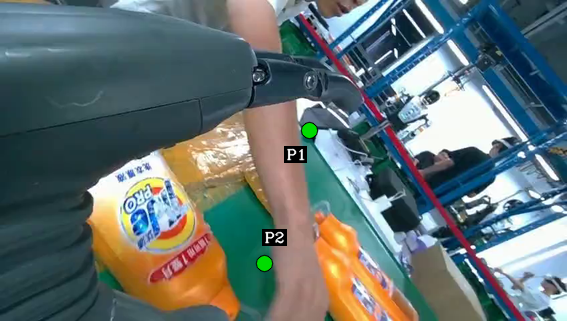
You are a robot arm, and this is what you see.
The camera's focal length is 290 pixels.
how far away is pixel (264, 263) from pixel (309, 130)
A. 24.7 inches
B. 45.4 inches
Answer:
A.
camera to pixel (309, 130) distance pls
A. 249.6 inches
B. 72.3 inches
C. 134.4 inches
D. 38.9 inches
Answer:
D.
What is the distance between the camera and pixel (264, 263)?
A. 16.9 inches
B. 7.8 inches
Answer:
A.
